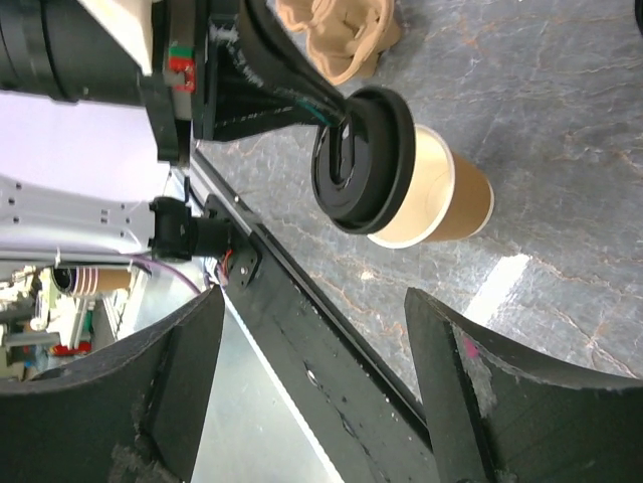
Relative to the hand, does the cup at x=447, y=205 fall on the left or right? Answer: Right.
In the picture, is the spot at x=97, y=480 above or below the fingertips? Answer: Below.
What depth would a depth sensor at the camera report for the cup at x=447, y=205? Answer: 25.3 cm.
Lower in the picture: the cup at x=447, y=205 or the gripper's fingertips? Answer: The gripper's fingertips.
